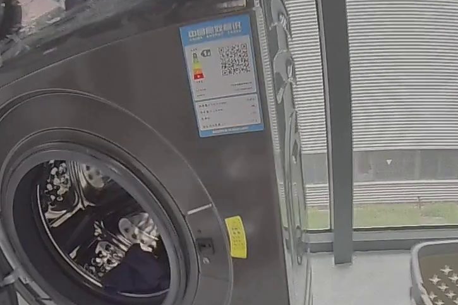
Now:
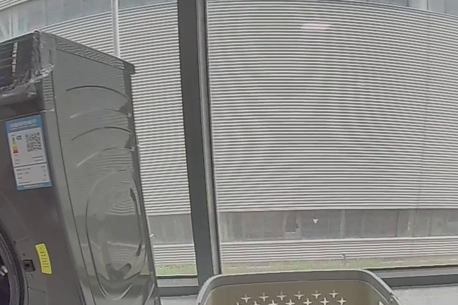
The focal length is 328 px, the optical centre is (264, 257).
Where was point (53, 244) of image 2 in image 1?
[254, 213]
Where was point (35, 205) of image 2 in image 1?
[228, 157]
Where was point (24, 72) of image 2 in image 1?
out of view
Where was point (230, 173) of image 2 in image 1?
[370, 113]
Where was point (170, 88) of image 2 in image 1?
[301, 12]
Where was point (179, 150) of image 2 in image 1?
[313, 86]
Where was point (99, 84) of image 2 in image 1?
out of view
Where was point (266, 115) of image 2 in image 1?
[413, 45]
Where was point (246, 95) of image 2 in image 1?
[390, 21]
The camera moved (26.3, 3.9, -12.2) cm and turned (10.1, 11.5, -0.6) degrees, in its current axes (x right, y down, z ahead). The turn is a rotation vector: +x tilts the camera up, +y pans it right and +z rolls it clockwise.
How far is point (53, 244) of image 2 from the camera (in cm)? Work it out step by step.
Match in image 1: (254, 213)
Lens distortion: too large to triangulate
Depth by eye ~ 48.2 cm
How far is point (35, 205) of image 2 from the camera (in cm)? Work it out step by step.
Match in image 1: (228, 157)
Lens distortion: too large to triangulate
Depth by eye ~ 45.4 cm
